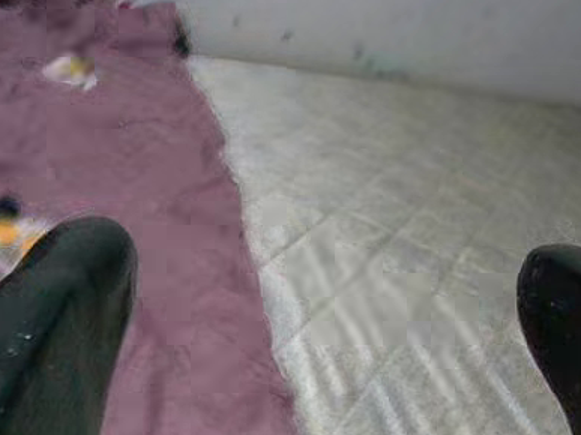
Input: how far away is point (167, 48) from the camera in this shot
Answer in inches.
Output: about 46.6 in
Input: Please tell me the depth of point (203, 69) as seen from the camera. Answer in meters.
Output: about 1.273 m
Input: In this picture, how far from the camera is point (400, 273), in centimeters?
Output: about 80.1 cm
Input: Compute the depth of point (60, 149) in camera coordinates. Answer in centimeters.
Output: about 82.2 cm
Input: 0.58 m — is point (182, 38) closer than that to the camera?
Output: no
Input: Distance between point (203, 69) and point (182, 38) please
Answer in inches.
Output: about 3.0 in
